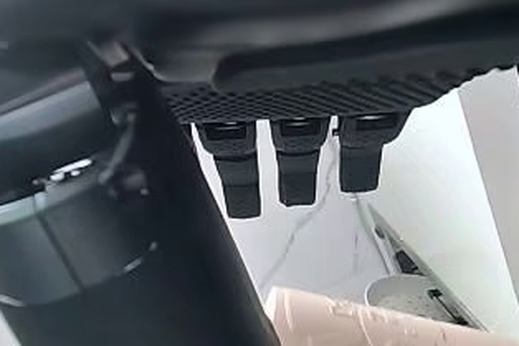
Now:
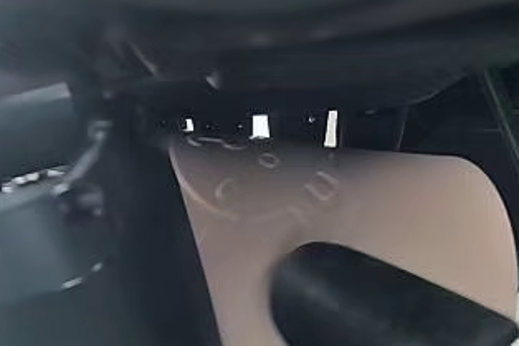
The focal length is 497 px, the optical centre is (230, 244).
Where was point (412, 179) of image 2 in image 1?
moved
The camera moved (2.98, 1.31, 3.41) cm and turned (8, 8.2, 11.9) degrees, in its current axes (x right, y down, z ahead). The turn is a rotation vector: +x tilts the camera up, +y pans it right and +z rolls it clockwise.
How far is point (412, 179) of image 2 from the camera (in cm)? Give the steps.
In image 1: it moved, so can't triangulate
Depth ~ 10.0 cm
